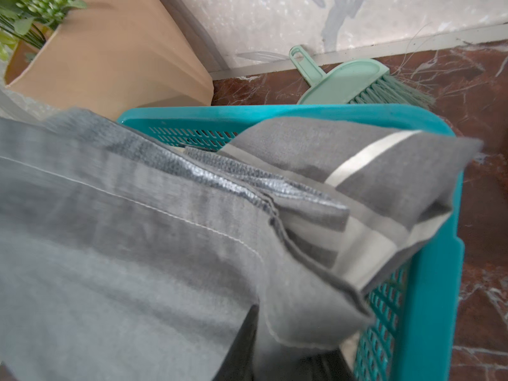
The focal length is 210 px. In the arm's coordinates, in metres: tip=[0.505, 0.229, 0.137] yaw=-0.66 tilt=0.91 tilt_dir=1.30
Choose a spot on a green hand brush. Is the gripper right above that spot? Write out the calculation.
Green hand brush: at (345, 81)
Where the gripper would land: (343, 294)
Error right in the picture ≈ 0.024 m
Error up in the picture ≈ 0.222 m
Picture right, in the arm's axes = (cos(yaw), sin(yaw)) = (cos(-0.66), sin(-0.66)) = (0.790, -0.613)
Picture up, in the arm's axes = (-sin(yaw), cos(yaw)) = (0.613, 0.790)
Move = error right × picture right + error up × picture up = 0.024 × (0.790, -0.613) + 0.222 × (0.613, 0.790) = (0.155, 0.161) m
New position = tip + move = (0.505, 0.229) + (0.155, 0.161) = (0.660, 0.390) m
Distance to move = √(0.155² + 0.161²) = 0.223 m
Lined up (within 0.02 m)? 0.223 ≥ 0.02, so no
